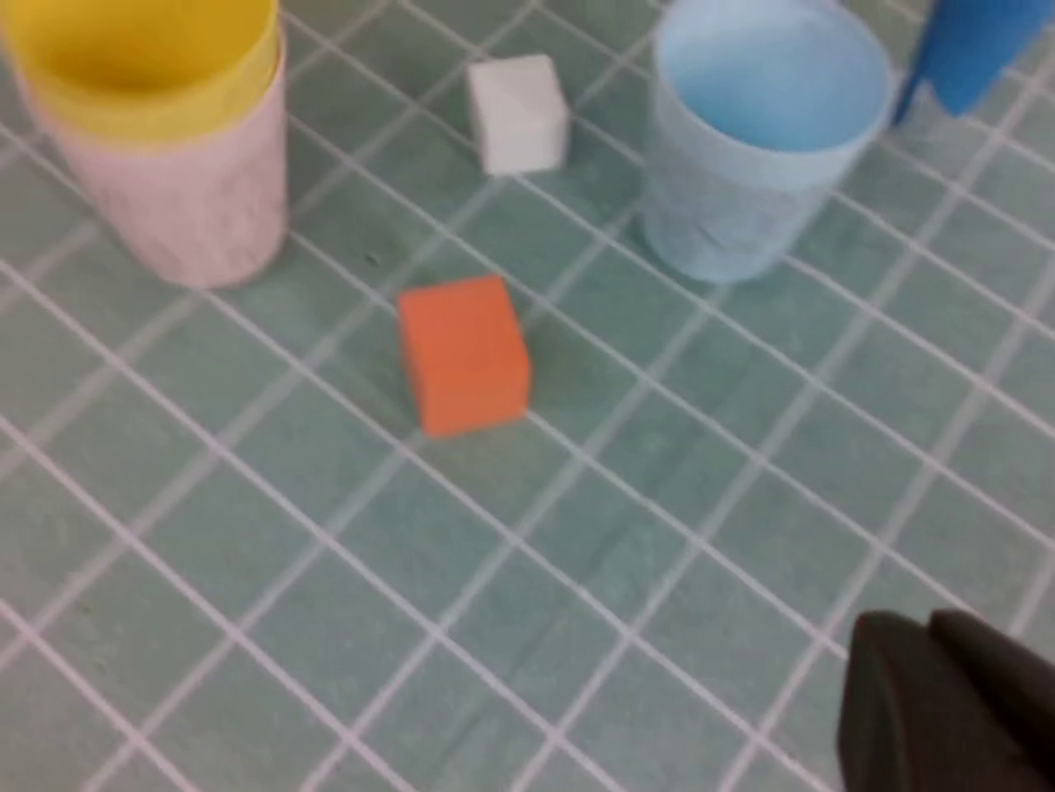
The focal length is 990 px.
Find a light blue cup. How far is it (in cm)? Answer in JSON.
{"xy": [770, 89], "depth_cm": 36.4}
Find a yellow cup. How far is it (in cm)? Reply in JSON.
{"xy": [122, 70], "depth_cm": 31.6}
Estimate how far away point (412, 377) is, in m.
0.34
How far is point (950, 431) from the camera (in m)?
0.37
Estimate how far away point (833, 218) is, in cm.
40.8
